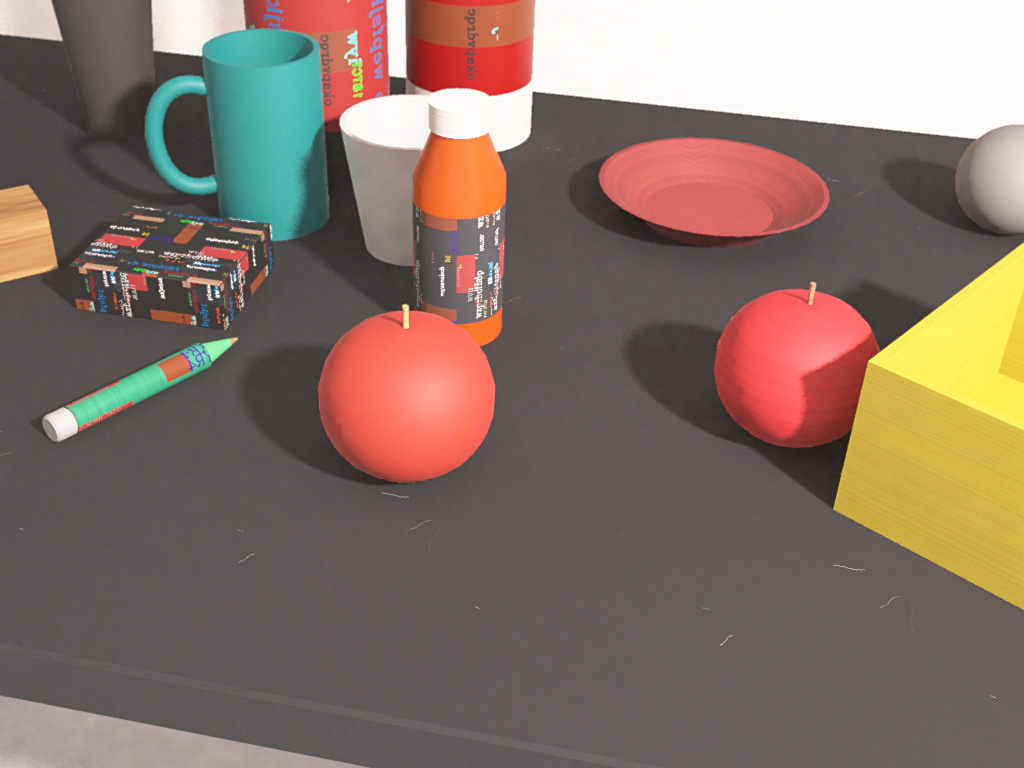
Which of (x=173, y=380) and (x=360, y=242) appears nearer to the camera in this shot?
(x=173, y=380)

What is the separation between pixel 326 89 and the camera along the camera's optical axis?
740mm

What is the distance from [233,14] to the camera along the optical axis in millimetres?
1136

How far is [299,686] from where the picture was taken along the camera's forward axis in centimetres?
44.0

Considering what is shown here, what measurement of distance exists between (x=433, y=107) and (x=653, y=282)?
0.607ft

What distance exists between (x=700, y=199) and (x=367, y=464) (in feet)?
1.165

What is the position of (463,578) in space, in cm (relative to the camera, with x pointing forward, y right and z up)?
(48.9, -1.9, -7.8)

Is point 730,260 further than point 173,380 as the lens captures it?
Yes

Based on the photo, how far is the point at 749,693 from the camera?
44.4cm

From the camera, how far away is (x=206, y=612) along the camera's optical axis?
0.469 metres

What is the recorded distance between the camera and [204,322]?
0.636 meters

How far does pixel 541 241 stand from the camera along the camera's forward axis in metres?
0.731

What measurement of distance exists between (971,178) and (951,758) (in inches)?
16.52

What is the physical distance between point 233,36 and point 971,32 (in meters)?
0.629

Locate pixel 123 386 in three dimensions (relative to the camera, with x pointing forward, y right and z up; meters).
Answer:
(0.570, -0.182, -0.001)

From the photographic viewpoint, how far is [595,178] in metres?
0.807

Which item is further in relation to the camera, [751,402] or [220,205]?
[220,205]

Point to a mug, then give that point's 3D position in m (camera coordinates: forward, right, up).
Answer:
[256, 129], at (0.681, -0.143, 0.142)

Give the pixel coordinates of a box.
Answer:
(173,267)
